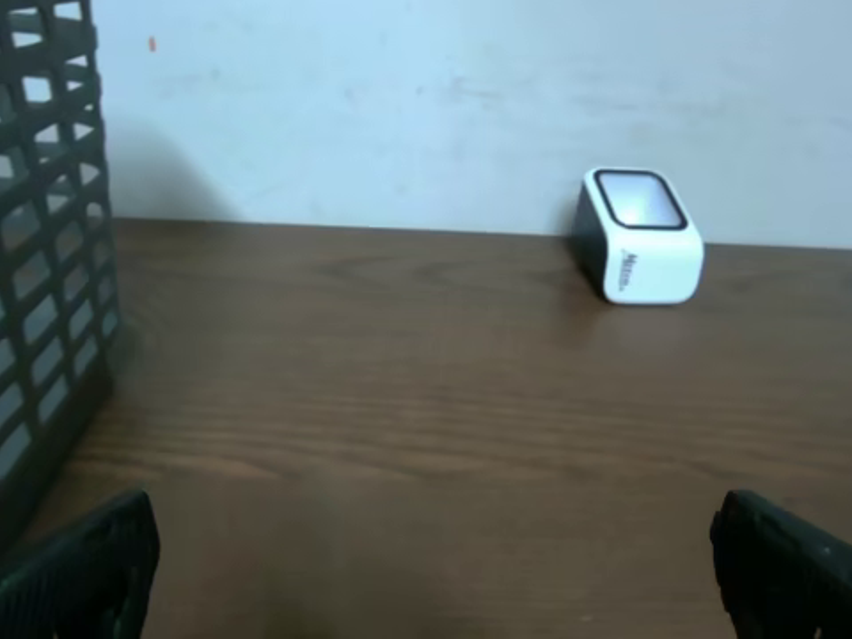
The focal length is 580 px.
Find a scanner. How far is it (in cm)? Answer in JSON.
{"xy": [639, 235], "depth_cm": 49.3}
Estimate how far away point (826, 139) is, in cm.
60.3
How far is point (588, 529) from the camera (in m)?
0.303
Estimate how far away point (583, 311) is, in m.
0.500
